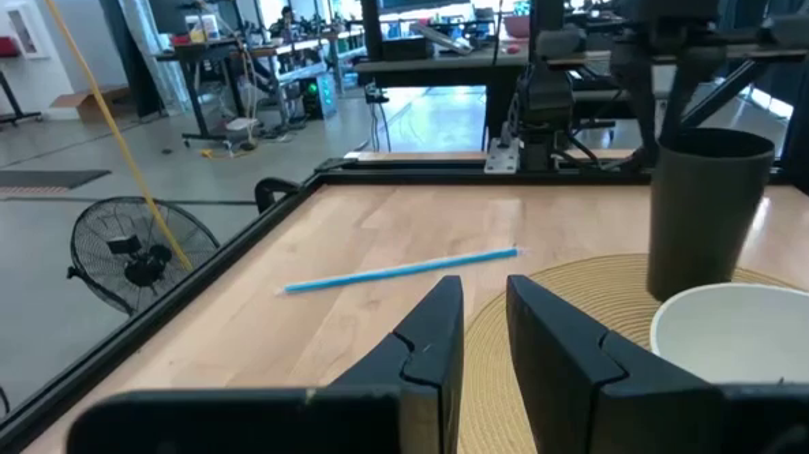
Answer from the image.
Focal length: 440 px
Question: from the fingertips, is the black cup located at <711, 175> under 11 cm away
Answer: no

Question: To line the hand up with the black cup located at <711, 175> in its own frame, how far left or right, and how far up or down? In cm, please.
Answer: 17.7 cm to the right, 2.4 cm down

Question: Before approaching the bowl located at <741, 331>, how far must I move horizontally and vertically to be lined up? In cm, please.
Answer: 20.0 cm to the right, 12.8 cm down

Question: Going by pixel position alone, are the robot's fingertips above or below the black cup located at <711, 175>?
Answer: below

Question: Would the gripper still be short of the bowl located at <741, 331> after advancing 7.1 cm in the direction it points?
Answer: yes

